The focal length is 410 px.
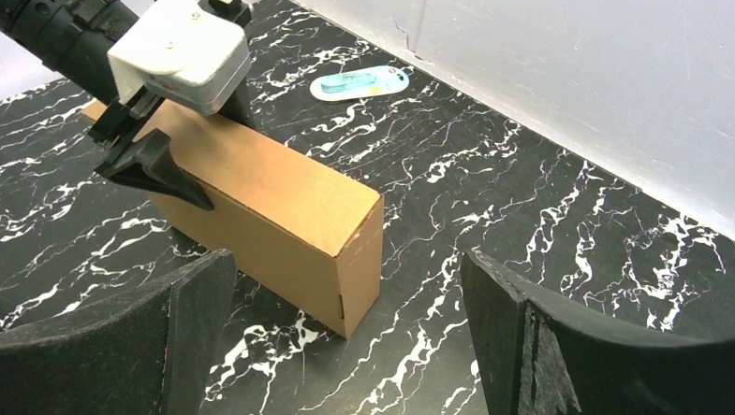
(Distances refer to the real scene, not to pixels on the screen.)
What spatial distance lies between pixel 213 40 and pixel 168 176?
0.114m

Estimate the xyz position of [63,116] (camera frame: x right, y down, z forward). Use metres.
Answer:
(-0.454, -0.136, 0.599)

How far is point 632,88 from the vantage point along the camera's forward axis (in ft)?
1.720

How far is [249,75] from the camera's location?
686mm

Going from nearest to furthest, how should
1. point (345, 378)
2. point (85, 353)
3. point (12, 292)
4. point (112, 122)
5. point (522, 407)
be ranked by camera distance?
point (85, 353)
point (522, 407)
point (112, 122)
point (345, 378)
point (12, 292)

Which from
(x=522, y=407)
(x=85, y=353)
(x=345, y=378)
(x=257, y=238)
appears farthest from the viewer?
(x=345, y=378)

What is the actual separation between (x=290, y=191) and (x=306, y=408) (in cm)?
21.1

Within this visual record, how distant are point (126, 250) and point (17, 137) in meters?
0.284

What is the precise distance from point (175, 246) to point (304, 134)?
240mm

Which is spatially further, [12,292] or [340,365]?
[12,292]

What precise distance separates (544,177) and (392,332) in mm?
319

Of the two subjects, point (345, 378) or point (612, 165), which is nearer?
point (345, 378)

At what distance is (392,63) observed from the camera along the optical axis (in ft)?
2.391

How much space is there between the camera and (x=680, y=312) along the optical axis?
0.448 metres

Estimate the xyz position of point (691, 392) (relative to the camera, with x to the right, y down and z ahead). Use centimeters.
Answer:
(4.0, 2.3, 5.0)

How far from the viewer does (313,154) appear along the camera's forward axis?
0.574 m

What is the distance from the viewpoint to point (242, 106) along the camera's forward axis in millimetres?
317

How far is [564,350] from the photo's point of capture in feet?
0.243

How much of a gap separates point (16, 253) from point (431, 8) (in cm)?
66.7

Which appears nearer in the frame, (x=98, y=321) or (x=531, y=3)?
(x=98, y=321)

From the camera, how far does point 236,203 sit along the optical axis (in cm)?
29.0

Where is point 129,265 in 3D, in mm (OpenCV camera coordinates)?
(-267, 66, 451)

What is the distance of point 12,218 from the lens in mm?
482
